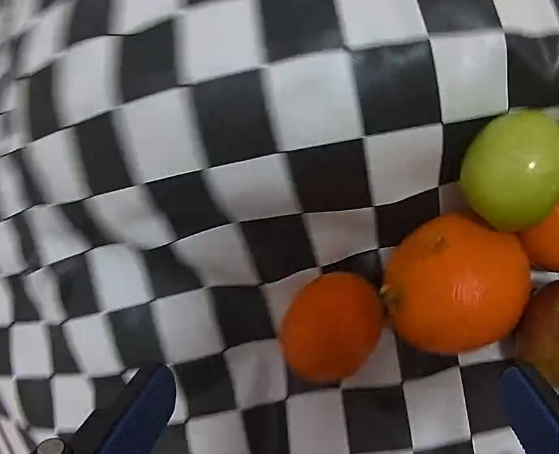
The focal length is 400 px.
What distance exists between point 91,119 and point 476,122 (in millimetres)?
190

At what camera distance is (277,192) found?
0.187 metres

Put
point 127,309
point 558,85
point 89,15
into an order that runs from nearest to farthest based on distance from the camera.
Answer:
point 558,85
point 89,15
point 127,309

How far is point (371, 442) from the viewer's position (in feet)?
0.618

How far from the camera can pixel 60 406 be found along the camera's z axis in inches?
10.11

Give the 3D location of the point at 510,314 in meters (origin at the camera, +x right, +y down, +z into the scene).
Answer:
(0.111, 0.042, 0.167)

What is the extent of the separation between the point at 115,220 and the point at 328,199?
113mm

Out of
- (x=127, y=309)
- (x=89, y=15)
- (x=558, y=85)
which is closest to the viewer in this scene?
(x=558, y=85)

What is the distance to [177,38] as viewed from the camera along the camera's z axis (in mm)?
183

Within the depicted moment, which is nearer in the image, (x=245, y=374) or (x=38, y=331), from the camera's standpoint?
(x=245, y=374)

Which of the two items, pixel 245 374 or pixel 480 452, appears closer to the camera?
pixel 480 452

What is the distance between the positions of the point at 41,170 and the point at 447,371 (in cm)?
25.1

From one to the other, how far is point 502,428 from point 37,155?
296 millimetres

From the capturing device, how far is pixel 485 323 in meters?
0.165

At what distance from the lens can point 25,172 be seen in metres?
0.204

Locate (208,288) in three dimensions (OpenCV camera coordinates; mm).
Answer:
(-42, 35, 230)

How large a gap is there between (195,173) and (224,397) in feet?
0.438

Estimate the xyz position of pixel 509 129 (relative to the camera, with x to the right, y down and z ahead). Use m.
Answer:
(0.101, -0.045, 0.152)

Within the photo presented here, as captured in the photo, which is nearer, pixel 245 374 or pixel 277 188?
pixel 277 188

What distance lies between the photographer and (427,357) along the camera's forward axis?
0.630 ft

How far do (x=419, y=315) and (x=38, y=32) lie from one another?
280 mm

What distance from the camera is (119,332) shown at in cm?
24.8

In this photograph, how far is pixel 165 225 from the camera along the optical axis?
0.660 feet
